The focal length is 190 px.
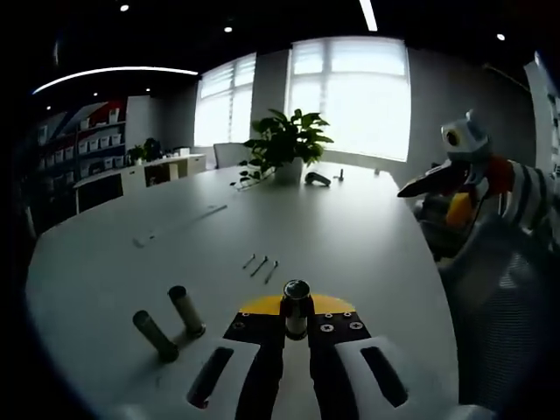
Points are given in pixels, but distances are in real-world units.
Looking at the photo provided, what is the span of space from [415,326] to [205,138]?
4.288 metres

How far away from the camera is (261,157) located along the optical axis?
805 mm

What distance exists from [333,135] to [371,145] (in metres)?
0.529

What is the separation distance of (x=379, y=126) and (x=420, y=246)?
7.161ft

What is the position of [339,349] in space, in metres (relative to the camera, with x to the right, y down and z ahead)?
(0.017, 0.050, 0.054)

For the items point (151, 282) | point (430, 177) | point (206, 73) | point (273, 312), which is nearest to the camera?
point (273, 312)

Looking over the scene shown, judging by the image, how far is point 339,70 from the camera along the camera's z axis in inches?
76.61

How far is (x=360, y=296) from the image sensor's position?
9.29 inches

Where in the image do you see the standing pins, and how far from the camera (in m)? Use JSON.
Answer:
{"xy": [188, 310], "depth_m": 0.144}

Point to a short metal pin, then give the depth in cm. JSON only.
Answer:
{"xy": [297, 302], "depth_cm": 9.4}

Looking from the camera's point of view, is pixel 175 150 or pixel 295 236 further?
pixel 175 150

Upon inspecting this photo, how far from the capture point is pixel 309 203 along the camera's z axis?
60.8cm

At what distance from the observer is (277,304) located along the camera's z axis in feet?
0.308

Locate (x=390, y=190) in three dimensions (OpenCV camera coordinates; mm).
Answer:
(534, -133, 918)

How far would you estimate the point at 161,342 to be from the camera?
0.110 metres

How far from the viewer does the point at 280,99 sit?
241.2 cm

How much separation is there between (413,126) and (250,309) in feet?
8.262

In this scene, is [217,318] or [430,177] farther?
[430,177]

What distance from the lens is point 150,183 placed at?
9.264 ft
